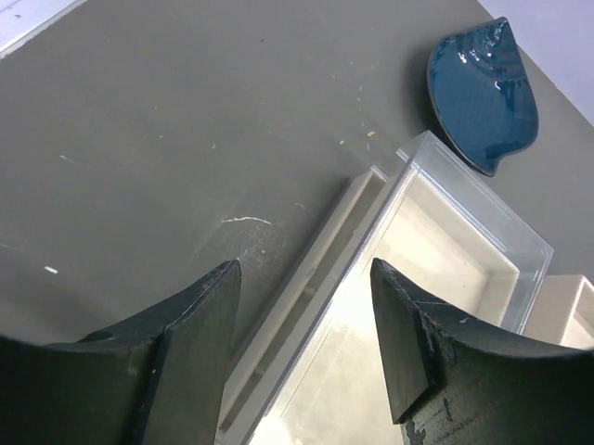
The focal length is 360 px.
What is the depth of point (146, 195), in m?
0.26
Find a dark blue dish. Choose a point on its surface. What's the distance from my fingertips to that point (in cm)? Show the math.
Where the fingertips would meet: pixel (304, 269), depth ≈ 14.9 cm
Dark blue dish: pixel (481, 95), depth ≈ 41.7 cm
Forward = object depth - fingertip depth = 41.7 - 14.9 = 26.8 cm
Right of the fingertips ≈ 20.7 cm
Down from the fingertips ≈ -16.8 cm
Straight-line distance = √(forward² + right² + down²) = √(26.8² + 20.7² + (-16.8)²) = 37.8 cm
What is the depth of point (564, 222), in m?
0.45
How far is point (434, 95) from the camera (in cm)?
37.1
